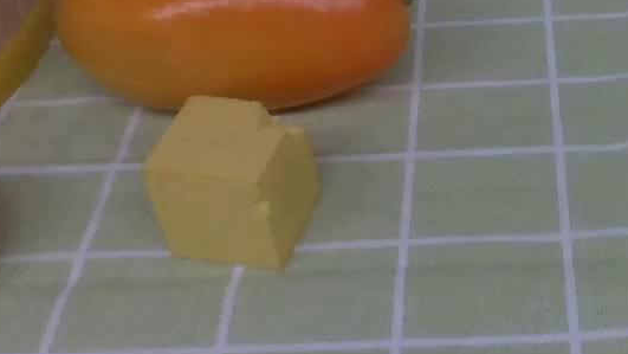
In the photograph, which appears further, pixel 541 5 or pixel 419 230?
pixel 541 5

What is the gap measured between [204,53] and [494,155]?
0.324 feet

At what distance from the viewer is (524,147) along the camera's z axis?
1.134 feet

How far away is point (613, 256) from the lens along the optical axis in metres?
0.304

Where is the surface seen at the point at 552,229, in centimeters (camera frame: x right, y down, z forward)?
(7.1, 1.5, 31.6)

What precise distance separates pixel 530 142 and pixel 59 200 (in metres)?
0.153

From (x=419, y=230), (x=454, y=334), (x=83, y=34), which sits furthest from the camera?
(x=83, y=34)

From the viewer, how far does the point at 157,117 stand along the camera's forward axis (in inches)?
15.26

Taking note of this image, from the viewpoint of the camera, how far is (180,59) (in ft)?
1.175

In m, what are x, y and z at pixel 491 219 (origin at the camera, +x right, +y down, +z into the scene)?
(0.054, 0.013, 0.323)

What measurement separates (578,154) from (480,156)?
0.032 m

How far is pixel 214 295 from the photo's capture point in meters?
0.320

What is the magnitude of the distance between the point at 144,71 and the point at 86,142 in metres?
0.037

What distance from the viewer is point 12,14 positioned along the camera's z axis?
16.18 inches

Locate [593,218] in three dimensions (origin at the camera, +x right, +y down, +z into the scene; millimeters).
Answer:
(84, 12, 317)

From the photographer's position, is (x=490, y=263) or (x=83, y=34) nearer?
(x=490, y=263)

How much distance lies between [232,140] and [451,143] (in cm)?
7.8

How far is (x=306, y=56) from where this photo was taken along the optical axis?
355 mm

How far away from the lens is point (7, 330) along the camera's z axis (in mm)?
322

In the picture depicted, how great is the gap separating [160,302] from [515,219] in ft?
0.353

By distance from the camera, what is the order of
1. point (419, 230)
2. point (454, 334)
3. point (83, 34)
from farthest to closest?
point (83, 34) → point (419, 230) → point (454, 334)

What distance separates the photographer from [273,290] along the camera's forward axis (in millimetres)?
317

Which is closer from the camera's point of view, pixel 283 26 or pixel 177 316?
pixel 177 316
